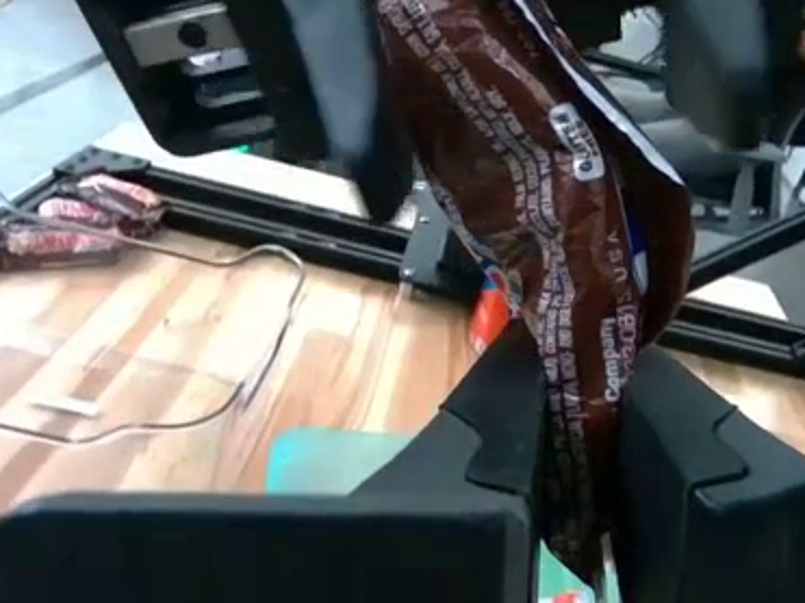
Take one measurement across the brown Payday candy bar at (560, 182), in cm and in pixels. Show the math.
Actual size ≈ 2.6 cm
Endpoints: (455, 220), (653, 149)
Size in the image = √((653 − 455)² + (220 − 149)²) = 210 px
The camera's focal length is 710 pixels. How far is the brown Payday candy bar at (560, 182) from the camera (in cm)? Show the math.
Distance from the camera = focal length × actual size ÷ size in the image = 710 × 2.6 ÷ 210 = 8.8 cm
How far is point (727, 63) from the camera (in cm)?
8.8
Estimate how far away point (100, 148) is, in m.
0.682
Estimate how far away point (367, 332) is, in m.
0.569
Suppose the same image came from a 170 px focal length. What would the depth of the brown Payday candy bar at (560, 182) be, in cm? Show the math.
Distance from the camera = focal length × actual size ÷ size in the image = 170 × 2.6 ÷ 210 = 2.1 cm
